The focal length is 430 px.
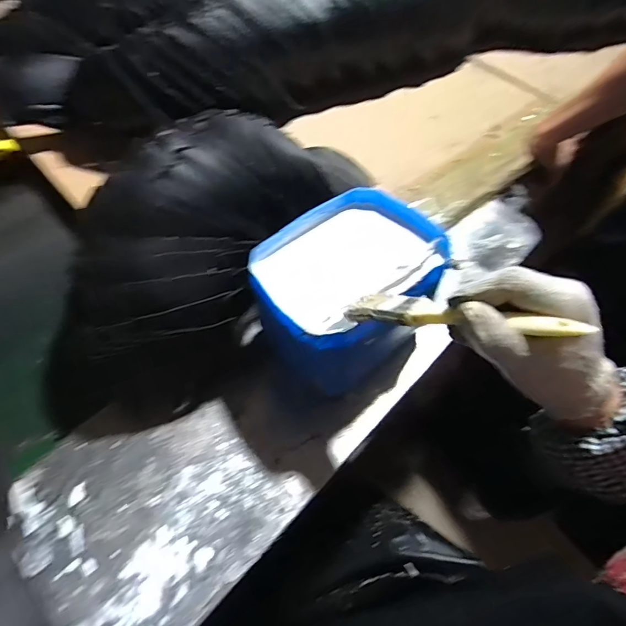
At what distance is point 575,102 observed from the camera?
67.6 cm

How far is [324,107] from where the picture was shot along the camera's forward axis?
777 millimetres

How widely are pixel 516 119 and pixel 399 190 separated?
0.967ft

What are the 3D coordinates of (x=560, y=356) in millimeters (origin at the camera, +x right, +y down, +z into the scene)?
(160, 28, 277)

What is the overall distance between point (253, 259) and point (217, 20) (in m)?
0.425

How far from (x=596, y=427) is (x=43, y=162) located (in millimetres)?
745

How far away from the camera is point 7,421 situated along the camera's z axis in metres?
0.465

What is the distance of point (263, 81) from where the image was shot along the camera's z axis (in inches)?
26.63

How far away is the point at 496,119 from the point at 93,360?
742 mm

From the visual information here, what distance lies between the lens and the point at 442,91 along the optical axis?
79.6 cm

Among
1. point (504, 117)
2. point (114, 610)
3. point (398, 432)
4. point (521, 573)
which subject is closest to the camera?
point (521, 573)

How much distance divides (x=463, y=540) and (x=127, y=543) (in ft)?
3.174

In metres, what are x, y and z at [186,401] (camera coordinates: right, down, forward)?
(-0.131, 0.093, 0.446)

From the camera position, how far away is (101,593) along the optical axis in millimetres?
355

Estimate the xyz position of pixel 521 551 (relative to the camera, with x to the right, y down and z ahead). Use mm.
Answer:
(491, 561, 1009)

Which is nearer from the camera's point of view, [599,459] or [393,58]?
[599,459]

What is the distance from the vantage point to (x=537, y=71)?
96.8cm

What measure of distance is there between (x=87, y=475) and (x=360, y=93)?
745 mm

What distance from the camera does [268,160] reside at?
46.9cm

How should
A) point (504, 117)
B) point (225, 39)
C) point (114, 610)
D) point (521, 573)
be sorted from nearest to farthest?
1. point (521, 573)
2. point (114, 610)
3. point (225, 39)
4. point (504, 117)

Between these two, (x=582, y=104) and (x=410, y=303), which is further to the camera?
(x=582, y=104)

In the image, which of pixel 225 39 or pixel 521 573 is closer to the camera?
pixel 521 573

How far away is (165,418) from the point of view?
1.457ft
